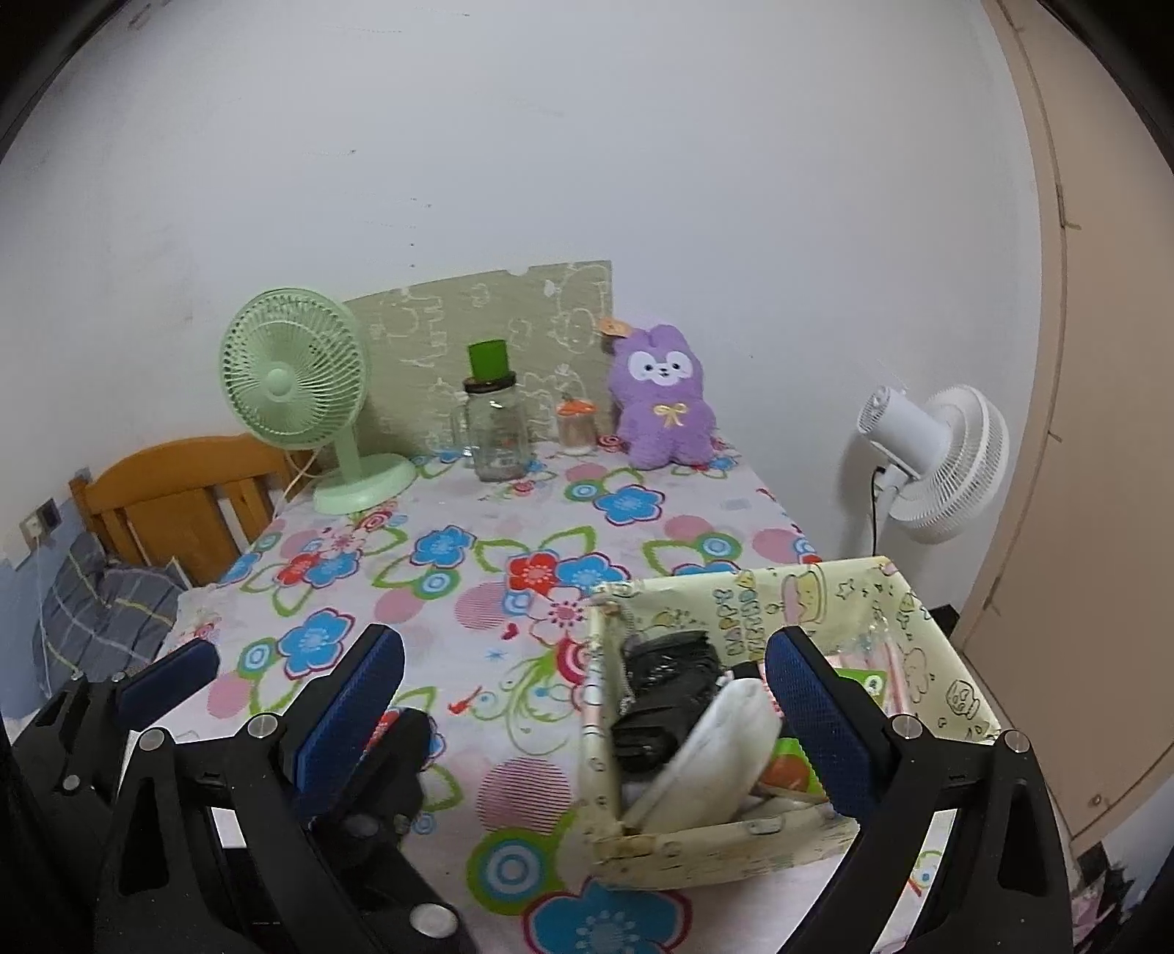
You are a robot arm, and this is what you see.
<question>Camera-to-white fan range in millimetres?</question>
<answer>The camera is 571mm from the white fan.</answer>
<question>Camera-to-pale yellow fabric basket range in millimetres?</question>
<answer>The camera is 250mm from the pale yellow fabric basket.</answer>
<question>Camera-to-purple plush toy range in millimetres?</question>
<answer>The camera is 589mm from the purple plush toy.</answer>
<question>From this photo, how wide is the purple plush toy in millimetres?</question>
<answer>Looks like 126mm.</answer>
